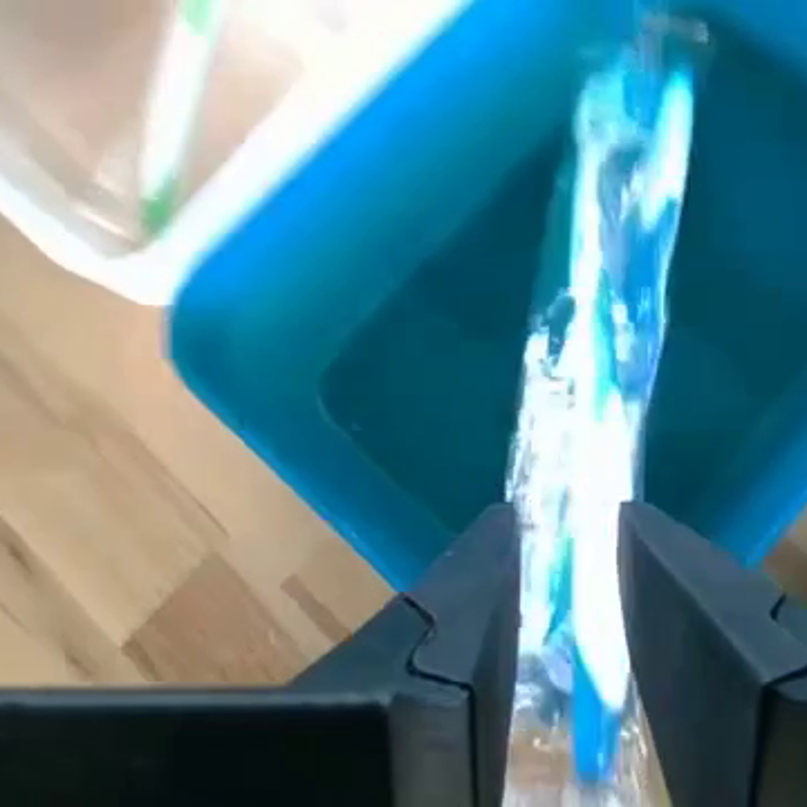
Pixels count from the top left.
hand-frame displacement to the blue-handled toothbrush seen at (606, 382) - Right 1 cm, up 1 cm, forward 5 cm
